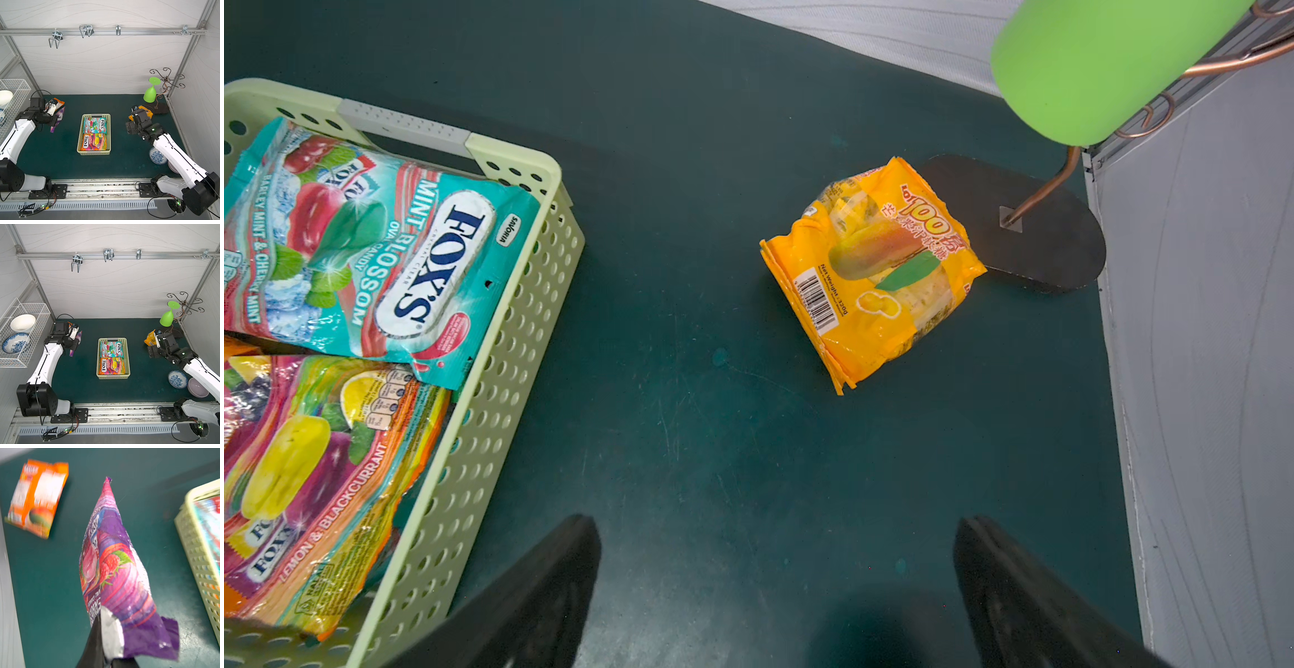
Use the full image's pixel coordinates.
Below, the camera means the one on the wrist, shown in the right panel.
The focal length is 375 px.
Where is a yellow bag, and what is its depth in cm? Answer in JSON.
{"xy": [871, 272], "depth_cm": 31.8}
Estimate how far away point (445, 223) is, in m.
0.249
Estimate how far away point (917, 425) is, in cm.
33.7
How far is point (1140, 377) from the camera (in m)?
0.405
